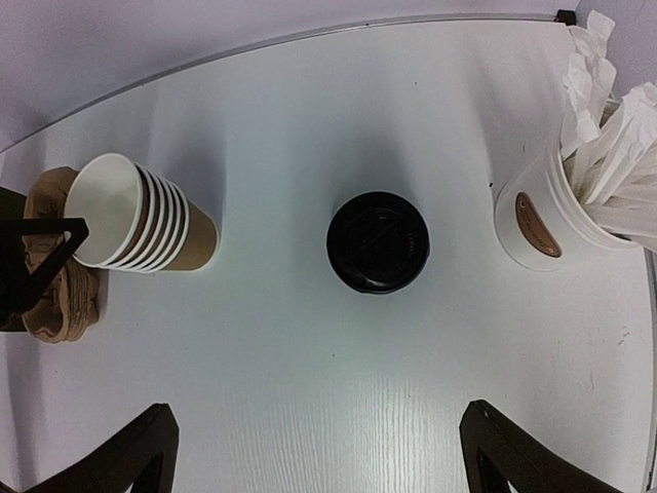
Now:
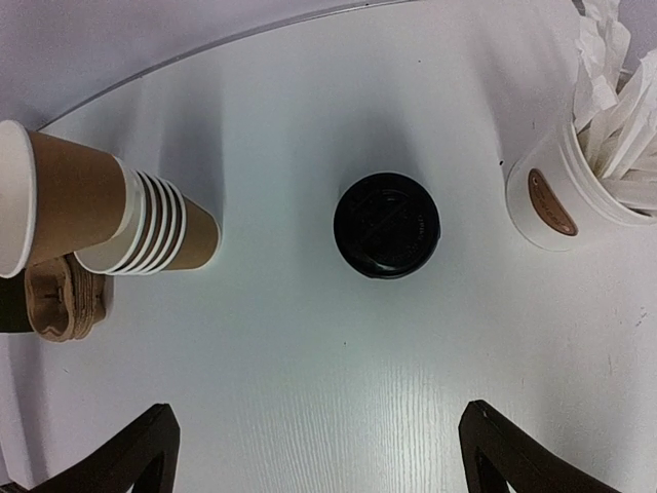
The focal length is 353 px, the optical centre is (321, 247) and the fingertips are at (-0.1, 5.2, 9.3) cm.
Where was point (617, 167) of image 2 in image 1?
[600, 194]
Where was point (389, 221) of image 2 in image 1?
[380, 238]
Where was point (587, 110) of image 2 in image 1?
[572, 141]
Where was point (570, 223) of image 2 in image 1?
[554, 245]
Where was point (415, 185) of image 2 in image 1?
[406, 204]
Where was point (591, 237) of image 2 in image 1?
[574, 259]
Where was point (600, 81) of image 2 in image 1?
[584, 115]
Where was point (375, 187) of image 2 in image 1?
[368, 205]
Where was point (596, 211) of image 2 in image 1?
[579, 234]
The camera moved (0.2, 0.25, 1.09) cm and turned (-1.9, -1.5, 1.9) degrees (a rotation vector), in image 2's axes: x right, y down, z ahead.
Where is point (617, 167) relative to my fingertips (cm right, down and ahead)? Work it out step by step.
In image 1: (600, 194)
Lens distortion: too large to triangulate
Depth by eye ≈ 13.9 cm
Right of the camera ≈ 15.8 cm
Down from the camera ≈ -4.2 cm
From the fingertips = (right, down, depth) - fingertips = (15.8, -4.2, 13.9) - (-0.1, 5.2, 9.3) = (15.9, -9.4, 4.6) cm
Between the fingers? no
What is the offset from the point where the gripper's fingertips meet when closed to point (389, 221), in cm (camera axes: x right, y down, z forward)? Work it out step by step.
In image 1: (380, 238)
Lens distortion: small
Corrected for the turn = (380, 238) rotated by (1.9, 1.5, -1.9) degrees = (389, 224)
Parallax in y = 224 - 221 = 3 px, too small to triangulate
Depth by eye ≈ 28.3 cm
Right of the camera = (x - centre x) * depth / focal length = (389 - 321) * 28.3 / 353 = 5.5 cm
Down from the camera = (y - centre y) * depth / focal length = (221 - 247) * 28.3 / 353 = -2.1 cm
From the fingertips = (right, down, depth) - fingertips = (5.5, -2.1, 28.3) - (-0.1, 5.2, 9.3) = (5.6, -7.3, 19.0) cm
Between the fingers? no
